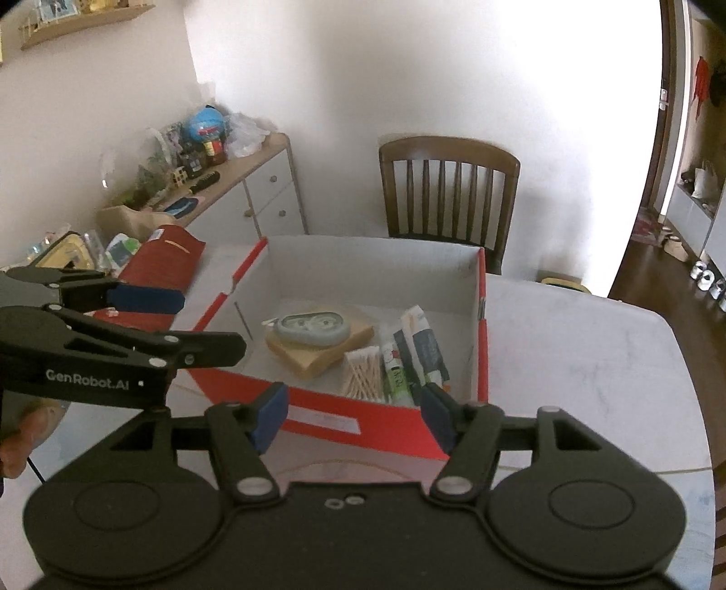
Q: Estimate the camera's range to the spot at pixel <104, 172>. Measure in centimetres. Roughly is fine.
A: That's 66 cm.
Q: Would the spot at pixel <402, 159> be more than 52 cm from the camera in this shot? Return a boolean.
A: true
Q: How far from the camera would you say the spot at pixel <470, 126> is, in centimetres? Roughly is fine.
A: Roughly 90 cm.
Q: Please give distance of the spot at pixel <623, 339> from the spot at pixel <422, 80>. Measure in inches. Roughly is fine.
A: I'd say 35 in.
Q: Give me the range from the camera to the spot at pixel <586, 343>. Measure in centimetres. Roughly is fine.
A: 37 cm.
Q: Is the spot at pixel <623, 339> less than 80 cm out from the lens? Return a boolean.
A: true
